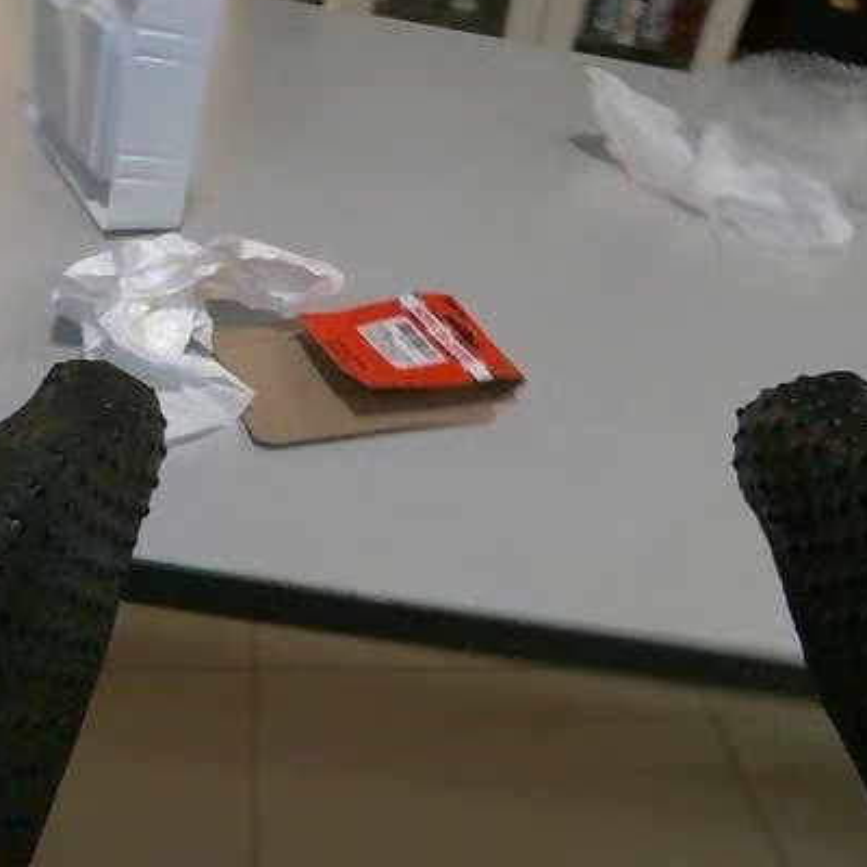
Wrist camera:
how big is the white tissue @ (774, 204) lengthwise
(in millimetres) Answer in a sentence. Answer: Lengthwise, the white tissue @ (774, 204) comes in at around 161 millimetres.
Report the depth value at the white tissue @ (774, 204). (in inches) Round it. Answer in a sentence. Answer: Seen from the camera, the white tissue @ (774, 204) lies at a depth of 19 inches.
